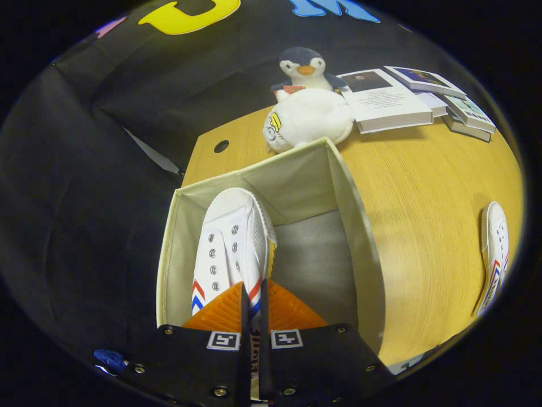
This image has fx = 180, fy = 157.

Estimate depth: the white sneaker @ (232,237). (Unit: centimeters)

15.1

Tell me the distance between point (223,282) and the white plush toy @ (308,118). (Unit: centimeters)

31.3

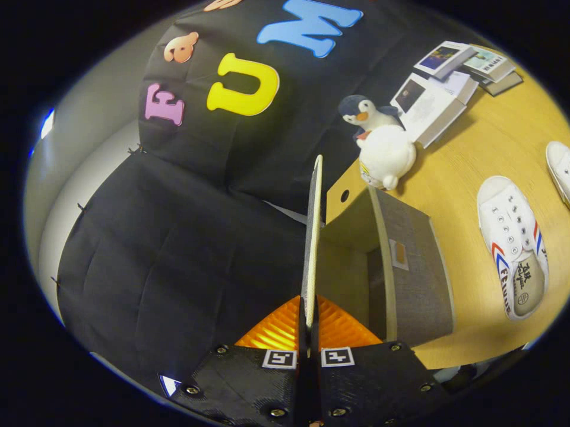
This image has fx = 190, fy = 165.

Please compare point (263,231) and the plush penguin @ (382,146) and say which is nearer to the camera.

plush penguin @ (382,146)

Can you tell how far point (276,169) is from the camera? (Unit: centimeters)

99.5

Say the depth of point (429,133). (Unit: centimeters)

29.2

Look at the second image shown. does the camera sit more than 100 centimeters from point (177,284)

No

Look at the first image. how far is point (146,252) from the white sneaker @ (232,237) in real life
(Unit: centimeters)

74.1

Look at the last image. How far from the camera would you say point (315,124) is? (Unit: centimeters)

73.5

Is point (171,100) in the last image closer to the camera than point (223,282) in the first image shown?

No

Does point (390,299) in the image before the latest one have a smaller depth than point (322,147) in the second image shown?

Yes

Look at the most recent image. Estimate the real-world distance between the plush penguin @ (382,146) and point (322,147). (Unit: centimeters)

46.3

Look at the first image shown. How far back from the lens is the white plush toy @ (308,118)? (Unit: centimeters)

29.5

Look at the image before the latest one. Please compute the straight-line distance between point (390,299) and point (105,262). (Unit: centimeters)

86.4

